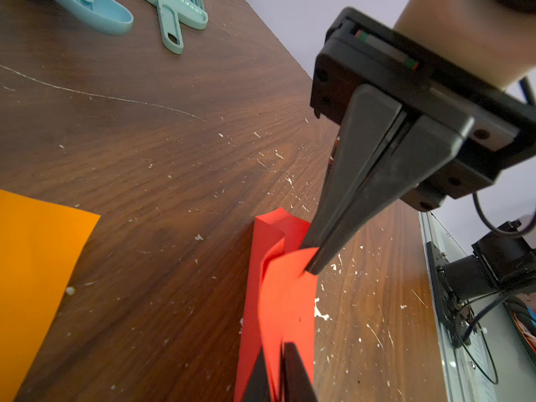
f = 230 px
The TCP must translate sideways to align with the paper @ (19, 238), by 12.1 cm left.
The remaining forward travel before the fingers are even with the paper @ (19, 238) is 2.9 cm.
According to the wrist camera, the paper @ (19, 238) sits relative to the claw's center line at 3.3 cm up.
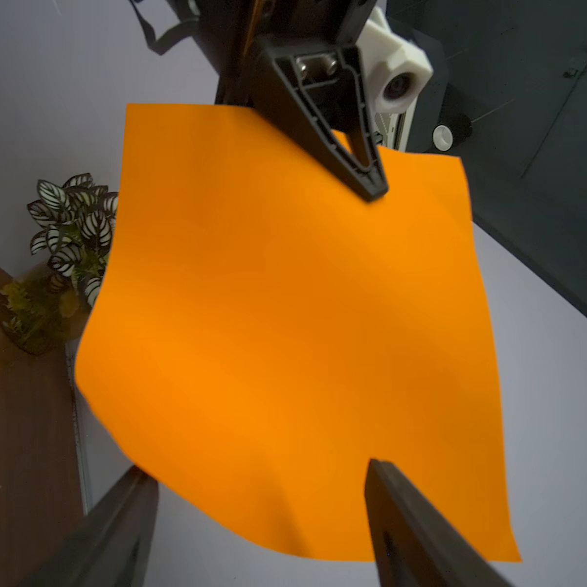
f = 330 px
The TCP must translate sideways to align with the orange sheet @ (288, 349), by 1.6 cm right.
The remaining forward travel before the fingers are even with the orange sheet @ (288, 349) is 5.6 cm.
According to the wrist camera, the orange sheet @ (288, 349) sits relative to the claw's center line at 0.4 cm up.
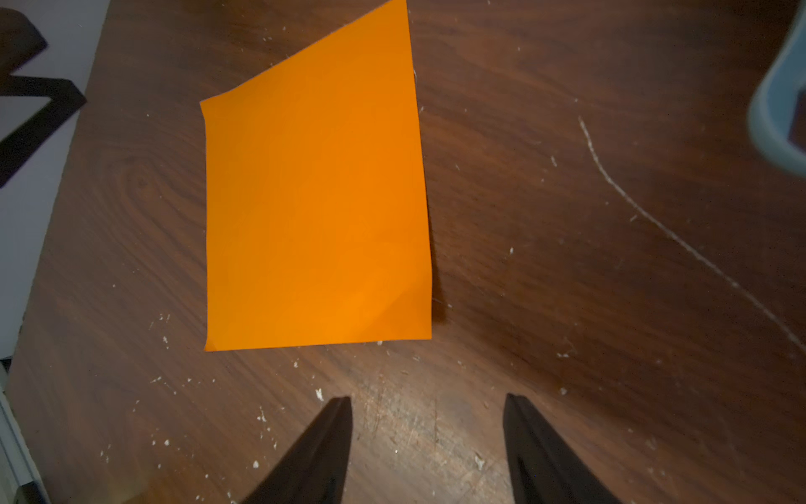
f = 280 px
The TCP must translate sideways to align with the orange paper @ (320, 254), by 6.3 cm left.
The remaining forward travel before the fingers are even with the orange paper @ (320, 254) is 10.1 cm.
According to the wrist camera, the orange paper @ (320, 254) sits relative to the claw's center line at 0.5 cm up.
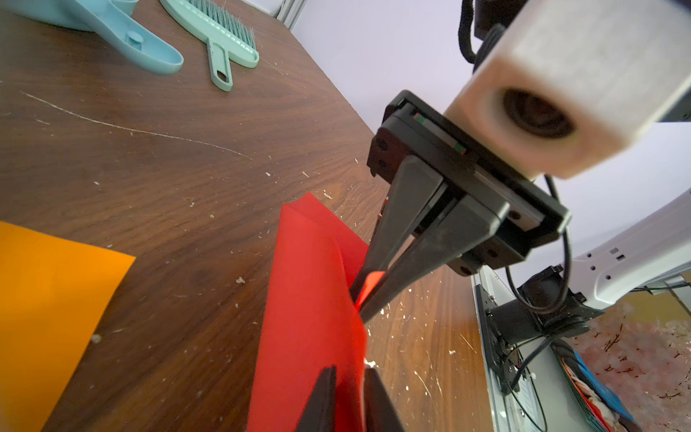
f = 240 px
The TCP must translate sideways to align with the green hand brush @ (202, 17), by 18.0 cm left.
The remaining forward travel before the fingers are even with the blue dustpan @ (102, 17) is 14.7 cm.
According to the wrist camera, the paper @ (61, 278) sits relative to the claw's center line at 2.3 cm up.
